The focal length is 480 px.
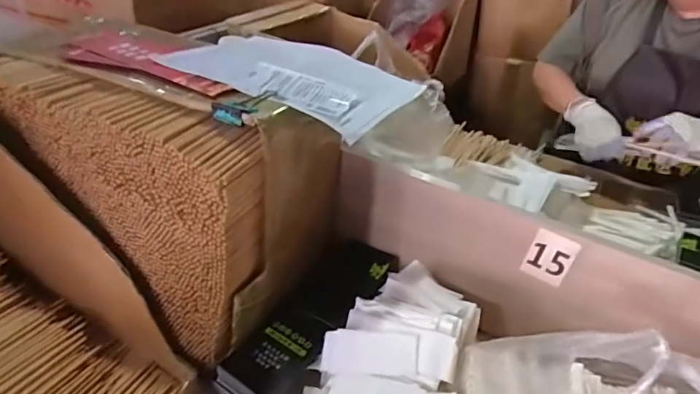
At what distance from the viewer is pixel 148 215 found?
0.508 m

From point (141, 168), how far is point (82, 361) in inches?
9.61

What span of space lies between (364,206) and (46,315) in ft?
1.434

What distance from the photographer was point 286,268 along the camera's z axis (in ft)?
1.957

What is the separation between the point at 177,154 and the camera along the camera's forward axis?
1.510 ft

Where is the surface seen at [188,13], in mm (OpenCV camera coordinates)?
(-371, -422, 1109)

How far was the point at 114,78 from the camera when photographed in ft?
1.681

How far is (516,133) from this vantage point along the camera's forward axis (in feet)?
5.391

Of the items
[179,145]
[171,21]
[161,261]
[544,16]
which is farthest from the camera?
[544,16]

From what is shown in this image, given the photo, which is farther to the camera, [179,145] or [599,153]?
[599,153]

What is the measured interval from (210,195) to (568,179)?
2.176ft

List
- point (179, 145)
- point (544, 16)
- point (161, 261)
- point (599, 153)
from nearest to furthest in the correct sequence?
point (179, 145), point (161, 261), point (599, 153), point (544, 16)

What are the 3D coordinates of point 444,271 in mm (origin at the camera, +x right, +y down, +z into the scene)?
(131, 103, 669)

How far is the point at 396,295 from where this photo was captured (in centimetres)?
62.2

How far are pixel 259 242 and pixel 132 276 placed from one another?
0.150 metres

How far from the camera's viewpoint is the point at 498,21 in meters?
1.542

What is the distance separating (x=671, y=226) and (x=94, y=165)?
897mm

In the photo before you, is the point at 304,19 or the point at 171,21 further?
the point at 304,19

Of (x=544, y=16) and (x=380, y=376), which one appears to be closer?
(x=380, y=376)

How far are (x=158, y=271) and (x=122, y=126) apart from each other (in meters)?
0.163

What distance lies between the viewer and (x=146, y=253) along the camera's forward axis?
537mm

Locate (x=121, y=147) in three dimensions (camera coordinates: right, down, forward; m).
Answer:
(-0.232, -0.051, 0.490)

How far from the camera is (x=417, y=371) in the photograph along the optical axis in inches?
19.53
